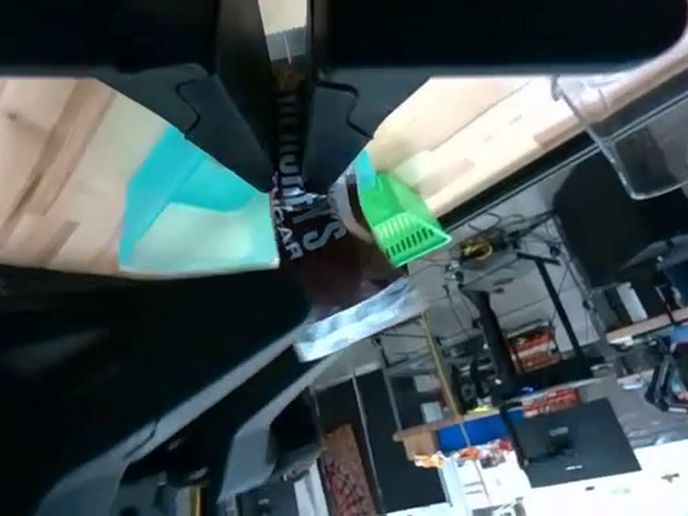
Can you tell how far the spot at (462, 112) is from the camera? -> 0.4 meters
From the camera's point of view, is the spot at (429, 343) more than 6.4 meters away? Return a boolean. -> false
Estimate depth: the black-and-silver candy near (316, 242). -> 0.1 meters
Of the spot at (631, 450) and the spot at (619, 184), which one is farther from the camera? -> the spot at (631, 450)
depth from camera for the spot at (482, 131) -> 0.4 meters
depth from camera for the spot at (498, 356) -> 3.5 meters
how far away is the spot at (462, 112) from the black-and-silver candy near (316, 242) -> 0.3 meters
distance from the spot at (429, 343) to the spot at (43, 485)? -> 4.3 meters
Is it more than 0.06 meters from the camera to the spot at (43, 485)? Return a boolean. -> true
